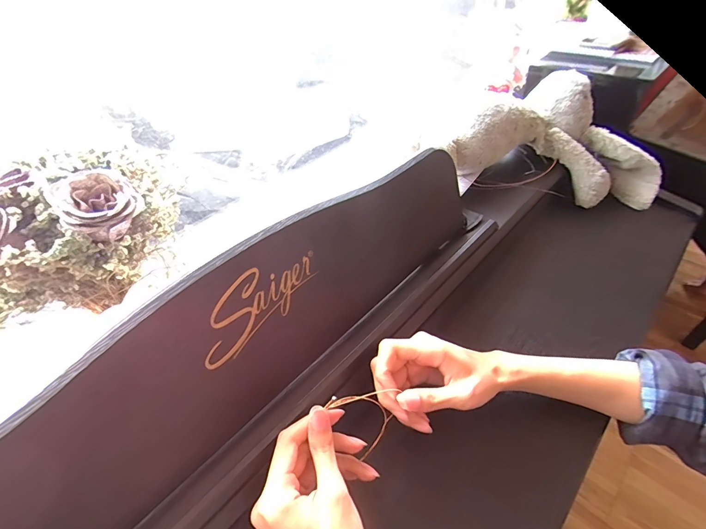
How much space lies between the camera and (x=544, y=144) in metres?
0.573

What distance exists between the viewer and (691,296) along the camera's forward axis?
4.248 ft

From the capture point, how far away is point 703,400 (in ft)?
1.078

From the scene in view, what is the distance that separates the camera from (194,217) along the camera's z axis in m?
0.597

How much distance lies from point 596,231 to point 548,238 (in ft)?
0.331

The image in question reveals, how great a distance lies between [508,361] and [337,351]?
0.174 meters

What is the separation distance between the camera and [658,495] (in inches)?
35.72

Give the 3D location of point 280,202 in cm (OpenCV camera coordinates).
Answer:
(-33.8, -28.6, 162.2)

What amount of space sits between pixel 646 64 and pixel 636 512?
107.0 centimetres

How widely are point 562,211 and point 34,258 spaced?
2.205 feet

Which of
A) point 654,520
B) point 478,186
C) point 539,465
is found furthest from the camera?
point 654,520

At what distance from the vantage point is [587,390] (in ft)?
1.125

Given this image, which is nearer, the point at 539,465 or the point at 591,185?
the point at 539,465

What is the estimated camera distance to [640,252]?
23.76 inches

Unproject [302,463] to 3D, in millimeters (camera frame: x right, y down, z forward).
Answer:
(-39, 156, 274)

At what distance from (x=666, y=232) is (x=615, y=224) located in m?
0.086

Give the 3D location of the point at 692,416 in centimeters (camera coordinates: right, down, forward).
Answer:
(32.1, 14.4, 33.0)

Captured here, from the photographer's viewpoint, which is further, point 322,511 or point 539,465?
point 539,465

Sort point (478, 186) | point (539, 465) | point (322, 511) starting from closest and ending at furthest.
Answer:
1. point (322, 511)
2. point (539, 465)
3. point (478, 186)

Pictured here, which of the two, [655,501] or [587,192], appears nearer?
[587,192]

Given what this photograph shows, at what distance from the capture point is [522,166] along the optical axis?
57.7 cm

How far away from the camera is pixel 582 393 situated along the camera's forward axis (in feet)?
1.142

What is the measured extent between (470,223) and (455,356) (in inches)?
9.53
